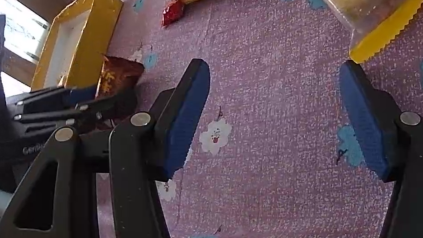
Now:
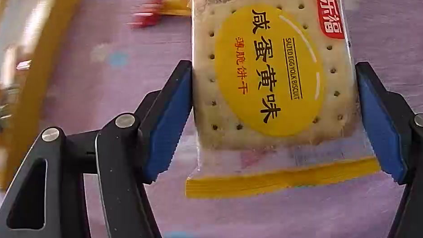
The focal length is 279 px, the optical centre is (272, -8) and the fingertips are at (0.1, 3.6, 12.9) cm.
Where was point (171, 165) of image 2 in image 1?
[188, 158]
